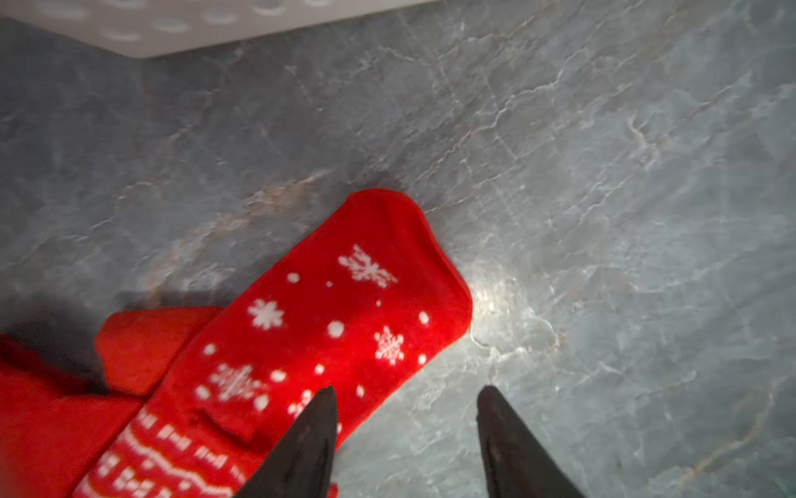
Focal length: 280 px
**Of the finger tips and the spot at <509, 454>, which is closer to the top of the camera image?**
the finger tips

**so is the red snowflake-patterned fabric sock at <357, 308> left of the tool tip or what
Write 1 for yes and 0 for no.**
1

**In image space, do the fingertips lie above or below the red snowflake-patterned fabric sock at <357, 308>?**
below

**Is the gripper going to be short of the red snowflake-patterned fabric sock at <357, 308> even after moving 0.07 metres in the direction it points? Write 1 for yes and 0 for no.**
0

